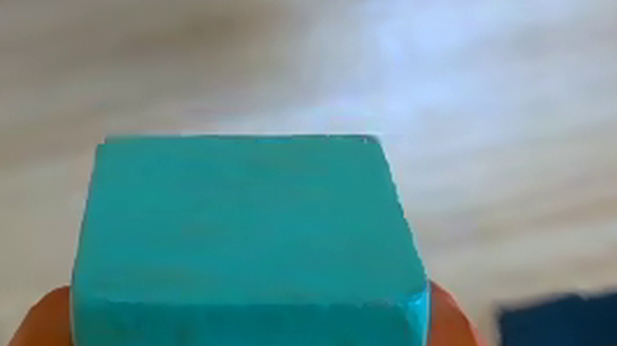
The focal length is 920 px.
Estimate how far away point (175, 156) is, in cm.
12.3
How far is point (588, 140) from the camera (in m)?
0.208
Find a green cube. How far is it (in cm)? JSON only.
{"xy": [244, 328], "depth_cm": 10.2}
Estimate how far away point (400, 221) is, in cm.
11.2
